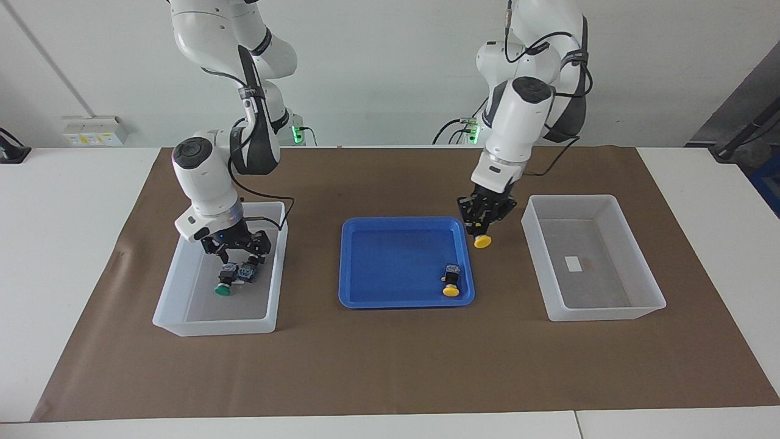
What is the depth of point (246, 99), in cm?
74.4
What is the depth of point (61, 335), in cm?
85.8
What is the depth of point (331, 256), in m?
1.00
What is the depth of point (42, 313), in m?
0.89
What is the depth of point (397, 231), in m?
1.05
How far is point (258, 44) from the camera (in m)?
1.03
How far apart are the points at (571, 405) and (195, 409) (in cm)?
79.2
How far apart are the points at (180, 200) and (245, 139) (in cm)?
49.2
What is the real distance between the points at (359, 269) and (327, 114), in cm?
116.9
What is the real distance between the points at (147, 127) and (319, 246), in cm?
148.5
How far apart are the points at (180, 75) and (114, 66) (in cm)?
26.4
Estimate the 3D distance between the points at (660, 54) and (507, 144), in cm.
157.4
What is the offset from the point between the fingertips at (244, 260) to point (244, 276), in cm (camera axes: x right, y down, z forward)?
-0.4, 4.3, 1.4
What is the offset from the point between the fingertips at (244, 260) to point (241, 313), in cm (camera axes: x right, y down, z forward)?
0.3, 12.6, -2.6
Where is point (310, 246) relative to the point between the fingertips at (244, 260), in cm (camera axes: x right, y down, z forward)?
14.4, -2.6, 9.3
